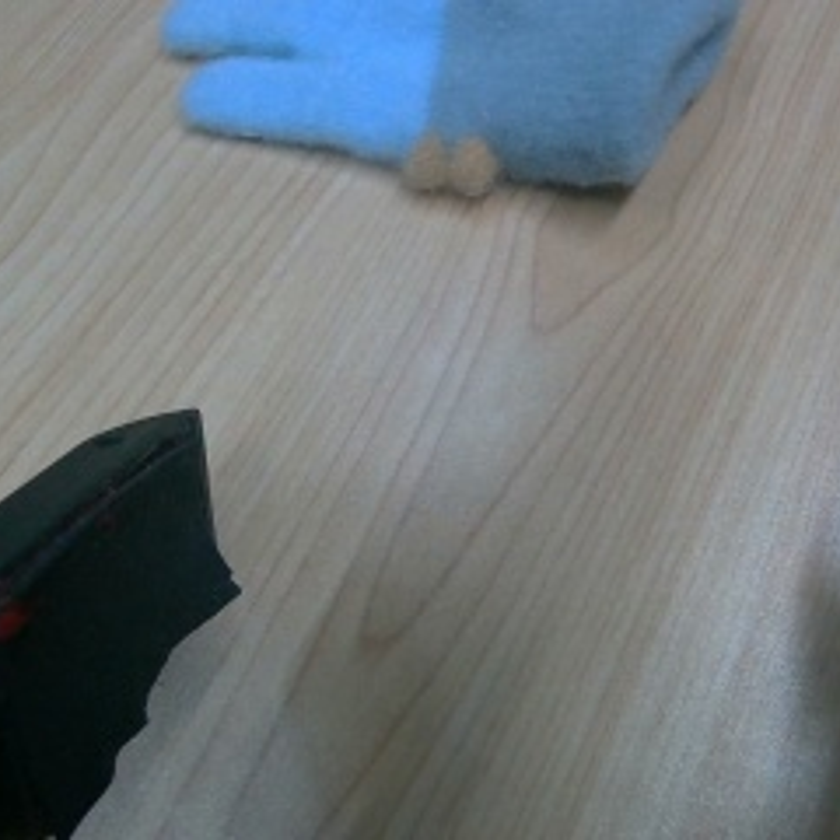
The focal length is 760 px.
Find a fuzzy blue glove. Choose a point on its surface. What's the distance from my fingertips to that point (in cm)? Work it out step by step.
Where the fingertips would meet: pixel (565, 471), depth ~ 11.4 cm
Fuzzy blue glove: pixel (470, 92), depth ~ 14.6 cm
Forward = object depth - fingertip depth = 14.6 - 11.4 = 3.2 cm
Right of the fingertips ~ -1.5 cm
Down from the fingertips ~ -7.0 cm
Total distance = sqrt(forward**2 + right**2 + down**2) = sqrt(3.2**2 + (-1.5)**2 + (-7.0)**2) = 7.8 cm
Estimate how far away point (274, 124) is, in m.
0.158
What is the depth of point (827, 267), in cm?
13.3
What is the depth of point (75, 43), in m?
0.187
